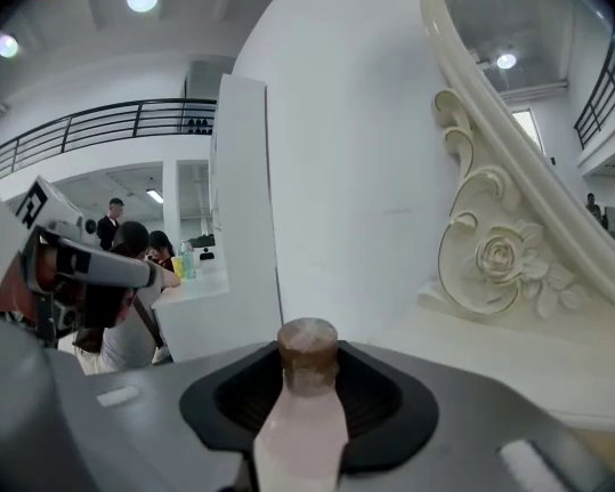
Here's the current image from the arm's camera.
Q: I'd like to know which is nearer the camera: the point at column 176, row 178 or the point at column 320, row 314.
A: point at column 320, row 314
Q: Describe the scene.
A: A gripper holds a pale pink item with a brownish cap in front of a white wall and an ornate cream mirror frame. To the left, several people are near a white counter with bottles on it. A balcony with a dark railing runs above them in a bright, white-walled room.
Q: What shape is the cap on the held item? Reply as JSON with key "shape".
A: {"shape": "cylindrical"}
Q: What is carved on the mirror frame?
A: A rose with leaves and scrolls
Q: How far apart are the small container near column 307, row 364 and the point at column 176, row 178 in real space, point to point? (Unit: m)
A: 3.005
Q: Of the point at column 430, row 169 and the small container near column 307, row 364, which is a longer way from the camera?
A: point at column 430, row 169
